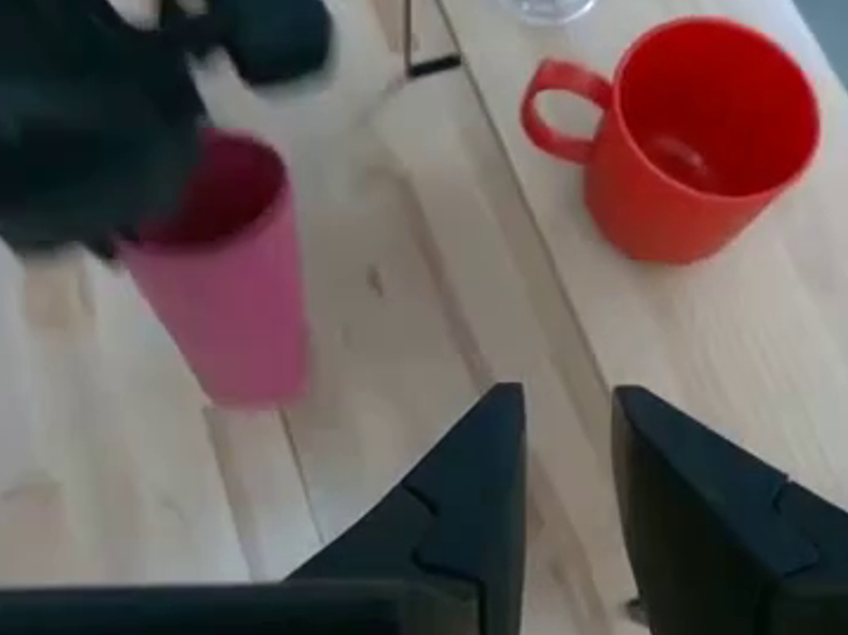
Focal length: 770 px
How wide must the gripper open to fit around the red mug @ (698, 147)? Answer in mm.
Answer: Approximately 103 millimetres.
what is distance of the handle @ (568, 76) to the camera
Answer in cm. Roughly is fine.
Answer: That's 32 centimetres.
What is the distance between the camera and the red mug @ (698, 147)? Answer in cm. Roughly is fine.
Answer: Maybe 38 centimetres.
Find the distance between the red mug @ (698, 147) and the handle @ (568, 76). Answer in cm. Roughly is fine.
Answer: Best guess: 9 centimetres.
